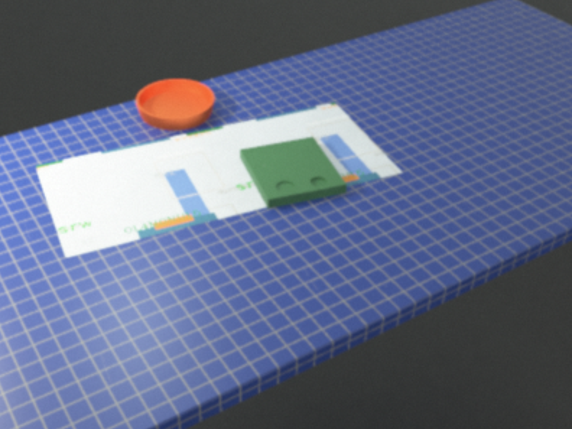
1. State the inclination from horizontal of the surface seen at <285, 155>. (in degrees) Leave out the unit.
0
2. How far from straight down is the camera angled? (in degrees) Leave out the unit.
51
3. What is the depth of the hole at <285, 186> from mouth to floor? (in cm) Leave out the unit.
0.3
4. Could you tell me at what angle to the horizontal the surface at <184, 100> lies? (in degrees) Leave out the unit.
0
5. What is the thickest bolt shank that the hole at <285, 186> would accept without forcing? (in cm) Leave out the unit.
2.7
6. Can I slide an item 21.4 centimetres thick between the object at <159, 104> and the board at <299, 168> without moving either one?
No
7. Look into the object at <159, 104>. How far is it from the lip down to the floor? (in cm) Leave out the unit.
1.9
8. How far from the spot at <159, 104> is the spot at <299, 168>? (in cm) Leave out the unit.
29.9
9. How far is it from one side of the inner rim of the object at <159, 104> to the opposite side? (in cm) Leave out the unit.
12.1
